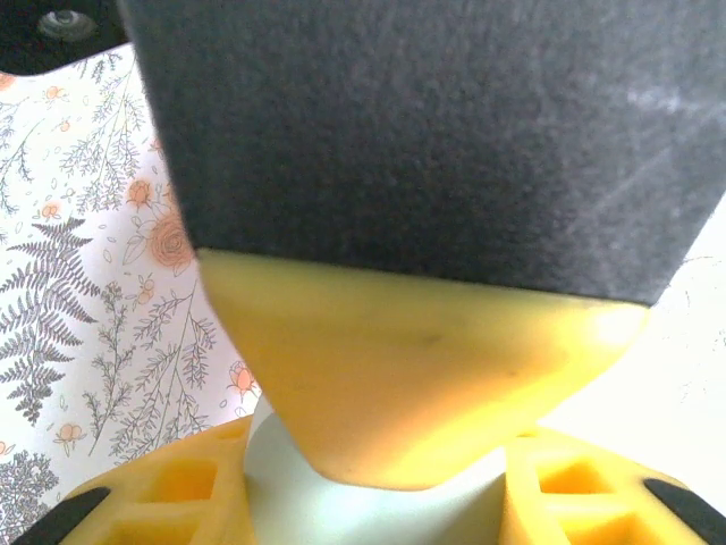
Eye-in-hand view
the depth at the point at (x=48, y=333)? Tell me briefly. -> 13.0 inches.
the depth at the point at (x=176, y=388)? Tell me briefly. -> 11.9 inches.
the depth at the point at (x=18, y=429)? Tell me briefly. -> 12.4 inches.
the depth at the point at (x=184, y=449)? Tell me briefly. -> 2.9 inches.
